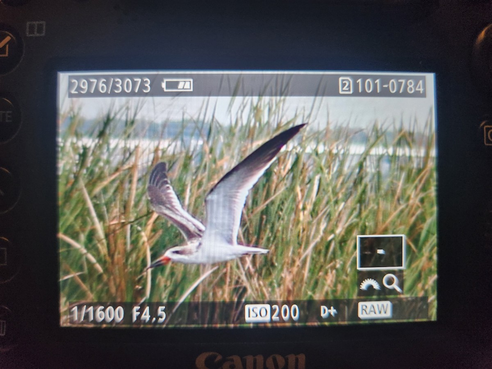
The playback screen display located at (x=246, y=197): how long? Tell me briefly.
The actual length of the playback screen display located at (x=246, y=197) is close to 65mm.
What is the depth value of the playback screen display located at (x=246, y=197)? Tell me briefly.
The distance from the camera to the playback screen display located at (x=246, y=197) is 77mm.
